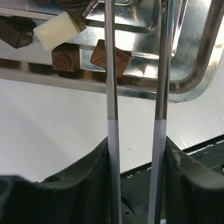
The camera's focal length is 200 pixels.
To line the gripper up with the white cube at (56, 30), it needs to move 6.9cm left.
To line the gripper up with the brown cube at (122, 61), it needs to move 1.4cm left.
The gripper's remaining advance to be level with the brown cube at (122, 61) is 7.5cm.
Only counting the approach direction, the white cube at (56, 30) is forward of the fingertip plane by 8.5cm.
